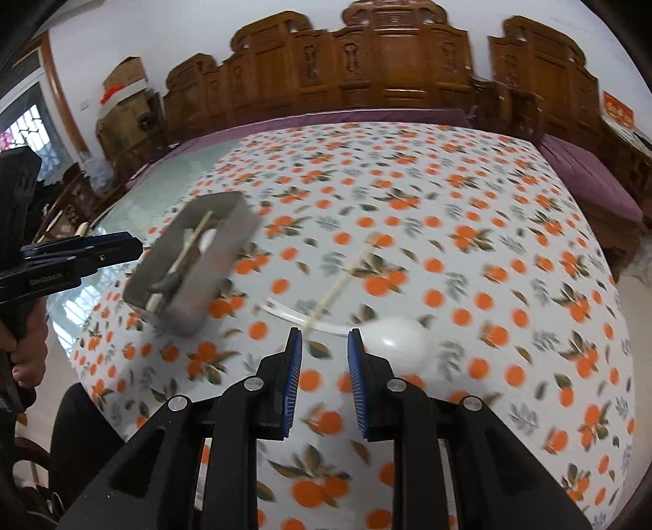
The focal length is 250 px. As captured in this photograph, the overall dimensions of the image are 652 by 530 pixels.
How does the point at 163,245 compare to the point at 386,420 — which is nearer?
the point at 386,420

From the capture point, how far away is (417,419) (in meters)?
0.062

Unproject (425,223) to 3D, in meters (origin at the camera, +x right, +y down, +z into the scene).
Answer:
(0.128, -0.066, 0.297)

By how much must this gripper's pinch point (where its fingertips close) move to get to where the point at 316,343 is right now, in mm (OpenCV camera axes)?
(-9, 27, 97)

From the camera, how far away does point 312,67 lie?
98.5cm

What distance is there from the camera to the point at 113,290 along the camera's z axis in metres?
0.351

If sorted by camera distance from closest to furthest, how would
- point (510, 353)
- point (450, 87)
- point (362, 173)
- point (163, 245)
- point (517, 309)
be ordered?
point (510, 353)
point (517, 309)
point (163, 245)
point (362, 173)
point (450, 87)

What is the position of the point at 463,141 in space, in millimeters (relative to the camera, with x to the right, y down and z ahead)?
(312, -300, 442)

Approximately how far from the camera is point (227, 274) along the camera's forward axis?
305mm

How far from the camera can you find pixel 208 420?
0.062m

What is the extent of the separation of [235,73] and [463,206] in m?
1.584

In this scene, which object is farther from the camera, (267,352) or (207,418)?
(267,352)

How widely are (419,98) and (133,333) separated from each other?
1.344 metres

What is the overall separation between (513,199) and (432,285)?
0.770 ft

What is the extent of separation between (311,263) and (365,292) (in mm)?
75

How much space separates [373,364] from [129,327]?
364 millimetres

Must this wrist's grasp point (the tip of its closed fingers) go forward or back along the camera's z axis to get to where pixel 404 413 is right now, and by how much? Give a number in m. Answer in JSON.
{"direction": "back", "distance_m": 0.064}

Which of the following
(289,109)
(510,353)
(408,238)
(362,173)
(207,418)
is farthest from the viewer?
(289,109)

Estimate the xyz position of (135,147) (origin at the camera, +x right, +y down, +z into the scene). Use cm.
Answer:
(-141.2, -95.5, 129.2)

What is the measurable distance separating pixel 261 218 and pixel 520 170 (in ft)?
1.633

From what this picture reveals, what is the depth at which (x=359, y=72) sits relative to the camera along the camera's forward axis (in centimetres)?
93.7

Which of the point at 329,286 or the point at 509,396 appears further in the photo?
the point at 329,286

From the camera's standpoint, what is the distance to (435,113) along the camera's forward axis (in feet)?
2.842

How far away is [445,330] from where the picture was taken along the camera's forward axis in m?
0.207

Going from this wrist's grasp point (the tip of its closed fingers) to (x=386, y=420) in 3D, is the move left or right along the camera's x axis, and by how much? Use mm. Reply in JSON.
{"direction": "right", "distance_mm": 18}

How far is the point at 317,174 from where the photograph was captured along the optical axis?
0.424 metres

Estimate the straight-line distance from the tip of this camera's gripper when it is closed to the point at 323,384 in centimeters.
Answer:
9.1
